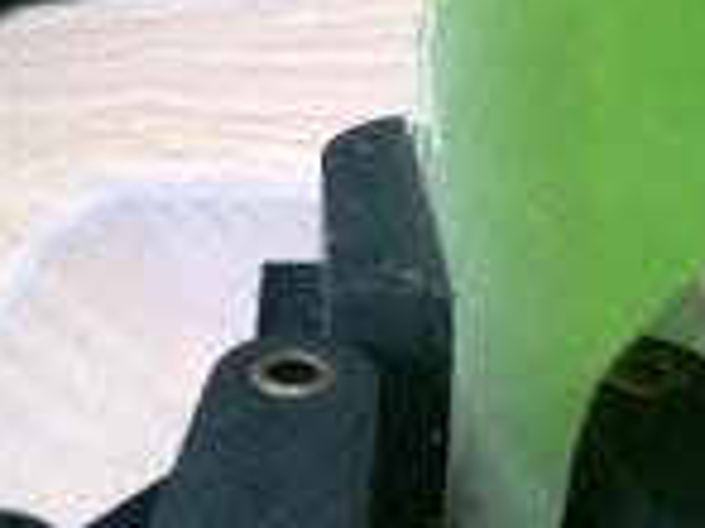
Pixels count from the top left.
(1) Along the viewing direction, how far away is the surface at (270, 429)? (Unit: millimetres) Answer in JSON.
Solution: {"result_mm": 67}
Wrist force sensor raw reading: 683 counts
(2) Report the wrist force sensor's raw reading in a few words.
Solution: 683 counts
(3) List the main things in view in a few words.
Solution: Black gripper, smooth green object, translucent tray, pale surface
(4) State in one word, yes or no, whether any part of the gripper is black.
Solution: Yes
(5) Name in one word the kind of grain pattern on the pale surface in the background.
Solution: Wood
